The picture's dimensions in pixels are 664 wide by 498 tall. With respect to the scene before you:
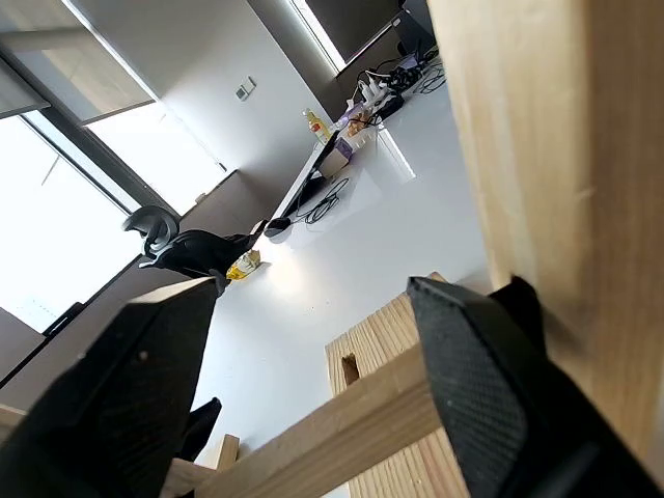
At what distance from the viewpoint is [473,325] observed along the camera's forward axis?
66 millimetres

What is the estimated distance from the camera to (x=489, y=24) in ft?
0.217

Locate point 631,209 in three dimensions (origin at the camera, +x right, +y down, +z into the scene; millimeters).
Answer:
(63, -12, 64)

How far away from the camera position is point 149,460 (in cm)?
6.7

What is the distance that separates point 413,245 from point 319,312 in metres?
0.142

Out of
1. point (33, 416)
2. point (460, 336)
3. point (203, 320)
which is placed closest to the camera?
point (33, 416)

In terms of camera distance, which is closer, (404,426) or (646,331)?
(646,331)

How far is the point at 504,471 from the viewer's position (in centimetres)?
5.6

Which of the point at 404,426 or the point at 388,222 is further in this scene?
the point at 388,222

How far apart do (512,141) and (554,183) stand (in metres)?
0.015

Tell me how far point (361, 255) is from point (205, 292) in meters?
0.347

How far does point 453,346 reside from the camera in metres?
0.073

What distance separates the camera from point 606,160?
0.059 meters

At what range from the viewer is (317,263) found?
0.513 meters

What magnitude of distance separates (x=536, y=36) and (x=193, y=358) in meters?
0.102

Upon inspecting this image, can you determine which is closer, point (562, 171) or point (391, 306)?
point (562, 171)

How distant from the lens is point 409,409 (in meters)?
0.110

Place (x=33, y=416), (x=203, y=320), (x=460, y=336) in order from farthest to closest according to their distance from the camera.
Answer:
(x=203, y=320)
(x=460, y=336)
(x=33, y=416)

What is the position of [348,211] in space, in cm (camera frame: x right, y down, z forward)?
(4.5, -10.7, 59.6)

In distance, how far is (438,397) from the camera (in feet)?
0.269

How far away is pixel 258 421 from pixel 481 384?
0.993 feet

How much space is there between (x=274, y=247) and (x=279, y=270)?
6.37 inches

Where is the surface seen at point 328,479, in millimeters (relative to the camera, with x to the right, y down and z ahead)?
(2, 80, 118)
